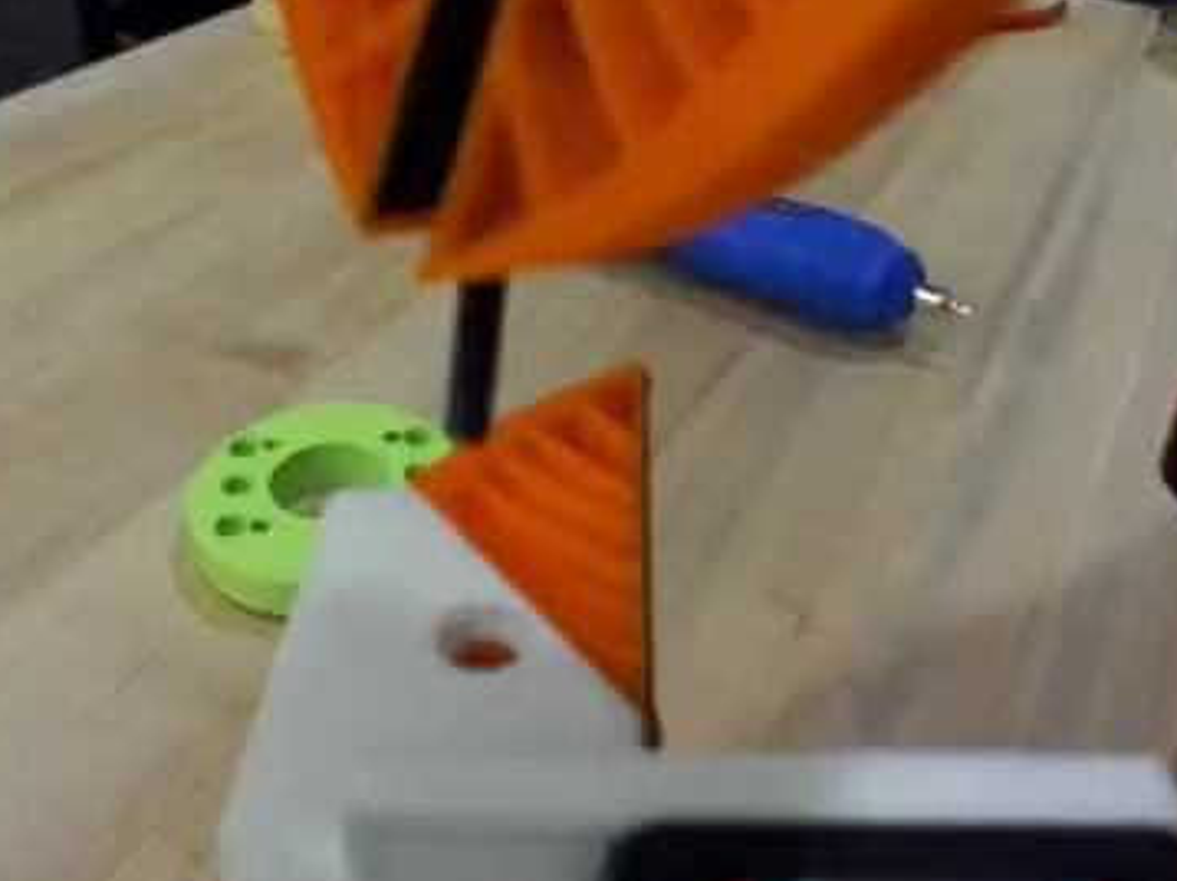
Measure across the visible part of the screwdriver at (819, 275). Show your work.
Real size ≈ 4.5 cm
Edges: (804, 317), (842, 215)
Size in pixels = √((842 - 804)² + (317 - 215)²) = 109 px
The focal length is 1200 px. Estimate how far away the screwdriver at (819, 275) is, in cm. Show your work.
Depth = focal length · real size / size in pixels = 1200 · 4.5 / 109 = 49.5 cm
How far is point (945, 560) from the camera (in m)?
0.402
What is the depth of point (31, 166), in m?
0.605
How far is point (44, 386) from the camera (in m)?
0.455
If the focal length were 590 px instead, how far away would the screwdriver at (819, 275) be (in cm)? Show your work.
Depth = focal length · real size / size in pixels = 590 · 4.5 / 109 = 24.4 cm
